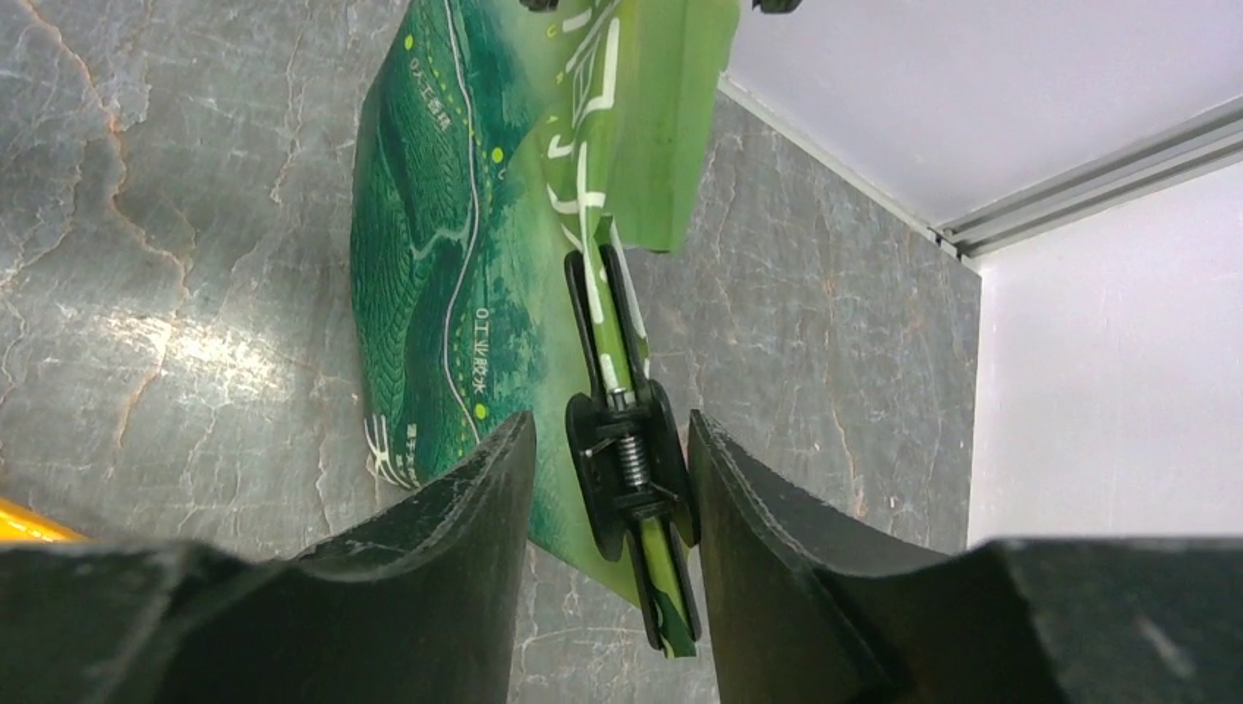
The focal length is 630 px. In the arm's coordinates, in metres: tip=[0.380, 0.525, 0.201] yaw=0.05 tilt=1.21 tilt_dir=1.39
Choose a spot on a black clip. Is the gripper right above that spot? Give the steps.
Black clip: at (628, 455)
Spot straight below the gripper: (610, 428)
Offset right in the picture ≈ 0.001 m
Offset up in the picture ≈ -0.007 m
Picture right, in the arm's axes = (cos(yaw), sin(yaw)) = (cos(0.05), sin(0.05)) = (0.999, 0.050)
Picture up, in the arm's axes = (-sin(yaw), cos(yaw)) = (-0.050, 0.999)
Move = offset right × picture right + offset up × picture up = 0.001 × (0.999, 0.050) + (-0.007) × (-0.050, 0.999) = (0.001, -0.007) m
Target = tip + move = (0.380, 0.525) + (0.001, -0.007) = (0.381, 0.518) m
Length of the move = √(0.001² + (-0.007)²) = 0.007 m
Lined up (within 0.02 m)? 0.007 < 0.02, so yes
